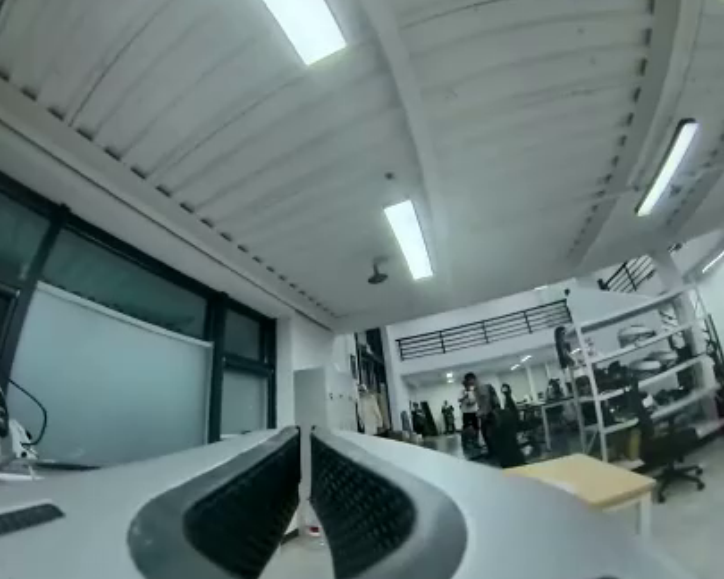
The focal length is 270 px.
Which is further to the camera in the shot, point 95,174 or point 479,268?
point 479,268

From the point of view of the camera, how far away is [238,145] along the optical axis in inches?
57.60

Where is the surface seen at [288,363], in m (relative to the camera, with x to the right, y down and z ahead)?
(-0.822, 0.856, 2.946)

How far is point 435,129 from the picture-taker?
5.318ft

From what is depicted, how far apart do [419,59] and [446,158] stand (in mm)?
745

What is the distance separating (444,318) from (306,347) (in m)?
4.312

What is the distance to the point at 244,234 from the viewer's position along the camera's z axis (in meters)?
2.231

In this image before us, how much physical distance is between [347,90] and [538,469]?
8.318 feet

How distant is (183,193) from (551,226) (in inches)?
139.67

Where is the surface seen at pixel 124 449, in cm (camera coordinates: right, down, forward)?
(-163.0, 115.6, 128.0)

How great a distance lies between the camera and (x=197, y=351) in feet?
7.121

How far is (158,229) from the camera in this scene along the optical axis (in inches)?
63.69

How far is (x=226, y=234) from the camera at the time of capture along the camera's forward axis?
217.6 centimetres

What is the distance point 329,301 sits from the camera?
12.258ft

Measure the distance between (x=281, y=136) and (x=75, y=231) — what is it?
166.3 cm

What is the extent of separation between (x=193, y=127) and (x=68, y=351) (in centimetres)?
167.2

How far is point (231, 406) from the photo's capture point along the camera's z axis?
2.329m

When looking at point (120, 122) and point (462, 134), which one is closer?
point (120, 122)

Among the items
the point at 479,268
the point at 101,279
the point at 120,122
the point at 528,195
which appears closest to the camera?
the point at 120,122

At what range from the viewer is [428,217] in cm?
240.0

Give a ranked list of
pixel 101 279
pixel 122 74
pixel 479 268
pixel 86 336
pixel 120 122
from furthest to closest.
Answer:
pixel 479 268 → pixel 101 279 → pixel 86 336 → pixel 120 122 → pixel 122 74

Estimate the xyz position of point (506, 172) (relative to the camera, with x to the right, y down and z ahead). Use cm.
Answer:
(117.4, -91.9, 201.5)
